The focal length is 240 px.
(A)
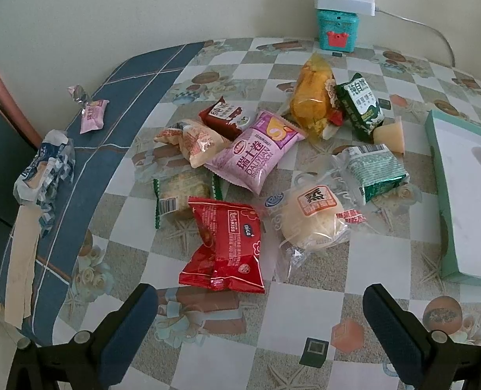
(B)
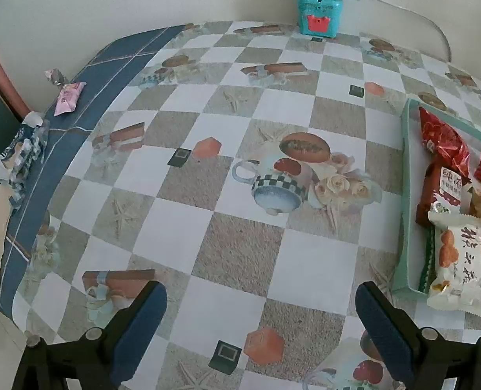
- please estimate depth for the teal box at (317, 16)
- ~33.0cm
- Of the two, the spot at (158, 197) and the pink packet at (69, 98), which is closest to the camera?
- the spot at (158, 197)
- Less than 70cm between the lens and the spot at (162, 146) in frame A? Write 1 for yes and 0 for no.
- 1
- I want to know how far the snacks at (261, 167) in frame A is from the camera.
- ~24.0cm
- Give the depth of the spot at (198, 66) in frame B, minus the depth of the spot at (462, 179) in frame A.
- 14.3cm
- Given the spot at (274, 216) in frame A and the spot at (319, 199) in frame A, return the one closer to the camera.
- the spot at (319, 199) in frame A
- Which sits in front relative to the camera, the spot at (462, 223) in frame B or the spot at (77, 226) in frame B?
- the spot at (462, 223) in frame B
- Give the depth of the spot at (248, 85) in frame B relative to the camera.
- ~30.7cm
